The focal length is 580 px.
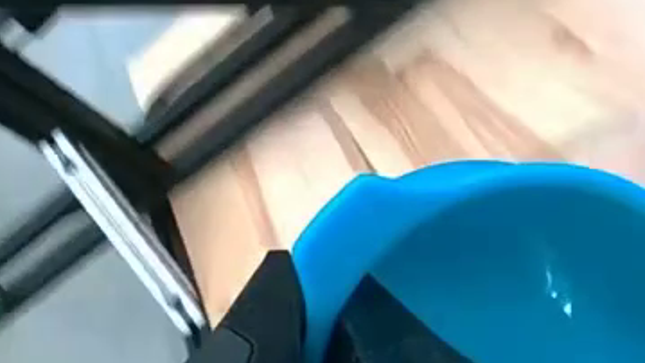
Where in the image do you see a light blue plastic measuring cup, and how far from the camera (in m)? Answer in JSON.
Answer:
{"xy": [518, 275], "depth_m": 0.125}

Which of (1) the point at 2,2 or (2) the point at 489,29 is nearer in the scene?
(1) the point at 2,2

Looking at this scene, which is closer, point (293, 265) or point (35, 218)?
point (293, 265)

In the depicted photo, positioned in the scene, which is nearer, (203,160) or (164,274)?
(164,274)

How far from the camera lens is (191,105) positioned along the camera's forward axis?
1.489 feet

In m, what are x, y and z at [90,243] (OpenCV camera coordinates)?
(-0.180, 0.048, 0.435)

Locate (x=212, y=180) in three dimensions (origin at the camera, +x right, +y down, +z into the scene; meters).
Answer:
(-0.083, -0.001, 0.432)

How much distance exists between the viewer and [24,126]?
342 millimetres

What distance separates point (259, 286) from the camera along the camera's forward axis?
0.09 meters

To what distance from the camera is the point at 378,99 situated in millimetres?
395

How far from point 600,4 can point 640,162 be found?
10.2 cm

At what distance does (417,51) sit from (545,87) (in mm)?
87

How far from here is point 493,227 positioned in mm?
121

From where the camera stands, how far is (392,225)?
92 millimetres

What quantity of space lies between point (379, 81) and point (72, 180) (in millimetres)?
213

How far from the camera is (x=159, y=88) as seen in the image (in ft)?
1.61

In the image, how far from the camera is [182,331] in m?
0.38

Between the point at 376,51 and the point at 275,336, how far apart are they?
14.22 inches
